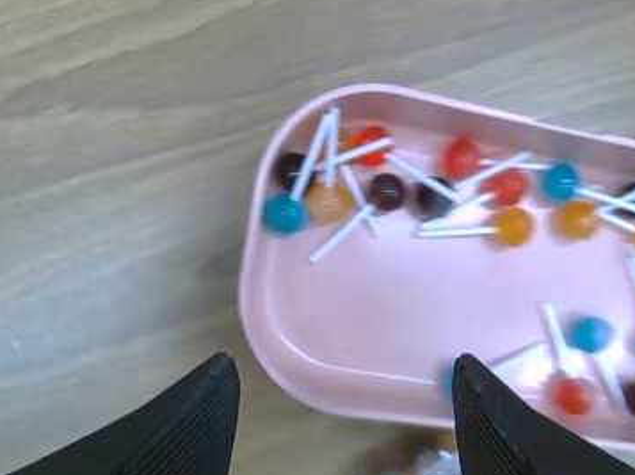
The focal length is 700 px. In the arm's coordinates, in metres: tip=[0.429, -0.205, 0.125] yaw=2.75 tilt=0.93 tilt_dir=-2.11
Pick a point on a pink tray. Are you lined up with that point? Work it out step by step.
Pink tray: pixel (360, 330)
Spot straight below the gripper: (296, 344)
Error right in the picture ≈ 0.023 m
Error up in the picture ≈ 0.005 m
Picture right, in the arm's axes = (cos(yaw), sin(yaw)) = (cos(2.75), sin(2.75)) = (-0.924, 0.382)
Picture up, in the arm's axes = (-sin(yaw), cos(yaw)) = (-0.382, -0.924)
Move = error right × picture right + error up × picture up = 0.023 × (-0.924, 0.382) + 0.005 × (-0.382, -0.924) = (-0.023, 0.004) m
Goal = tip + move = (0.429, -0.205) + (-0.023, 0.004) = (0.406, -0.201) m
Length of the move = √((-0.023)² + 0.004²) = 0.023 m
Lined up (within 0.02 m)? 0.023 ≥ 0.02, so no
